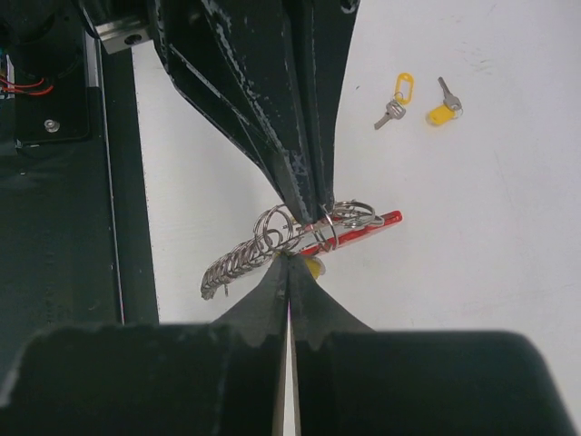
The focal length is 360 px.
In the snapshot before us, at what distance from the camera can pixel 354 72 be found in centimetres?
46.2

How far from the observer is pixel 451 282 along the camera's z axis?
1.370ft

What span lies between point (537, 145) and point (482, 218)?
5.82 inches

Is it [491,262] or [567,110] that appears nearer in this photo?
[491,262]

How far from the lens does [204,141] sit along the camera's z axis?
40.5cm

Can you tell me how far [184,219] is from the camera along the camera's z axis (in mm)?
381

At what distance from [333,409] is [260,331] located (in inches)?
1.65

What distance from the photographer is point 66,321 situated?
33.6 cm

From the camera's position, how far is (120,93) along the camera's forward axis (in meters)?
0.404

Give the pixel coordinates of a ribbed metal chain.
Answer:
[237,265]

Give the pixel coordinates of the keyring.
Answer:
[363,228]

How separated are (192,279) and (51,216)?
0.155 m

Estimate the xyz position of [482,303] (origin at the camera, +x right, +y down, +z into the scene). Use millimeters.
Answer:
(227, 96, 418)

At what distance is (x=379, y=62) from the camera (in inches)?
18.61

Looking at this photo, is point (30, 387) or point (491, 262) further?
point (491, 262)

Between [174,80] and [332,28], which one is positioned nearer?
[332,28]

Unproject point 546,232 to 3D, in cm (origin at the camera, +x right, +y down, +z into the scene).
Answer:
(33.1, 1.2, 45.6)

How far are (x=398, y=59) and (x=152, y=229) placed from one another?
1.272 ft

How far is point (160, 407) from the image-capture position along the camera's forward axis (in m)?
0.029
